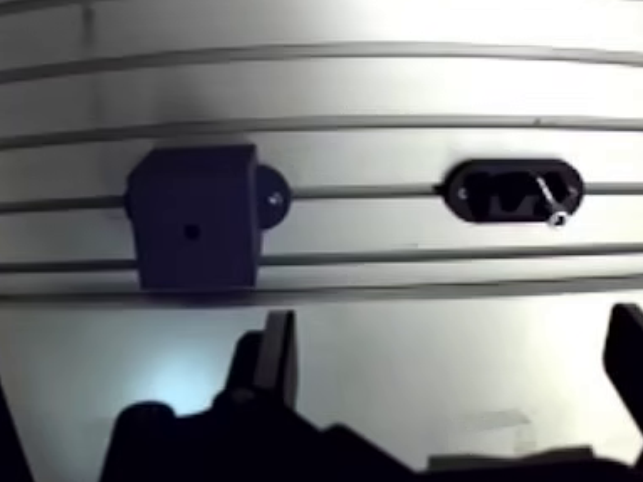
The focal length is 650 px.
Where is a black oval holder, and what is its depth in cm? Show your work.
Position in the image: (489, 193)
Edges: (511, 158), (511, 222)
Size in the image = 222 − 158 = 64 px
True size ≈ 4.5 cm
Depth = focal length × true size ÷ size in the image = 650 × 4.5 ÷ 64 = 45.7 cm
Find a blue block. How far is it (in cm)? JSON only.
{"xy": [197, 217], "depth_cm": 38.2}
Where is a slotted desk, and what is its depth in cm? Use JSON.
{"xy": [472, 78], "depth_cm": 42.5}
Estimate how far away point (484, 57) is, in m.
0.421
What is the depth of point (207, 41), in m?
0.408
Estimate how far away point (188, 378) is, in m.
0.494
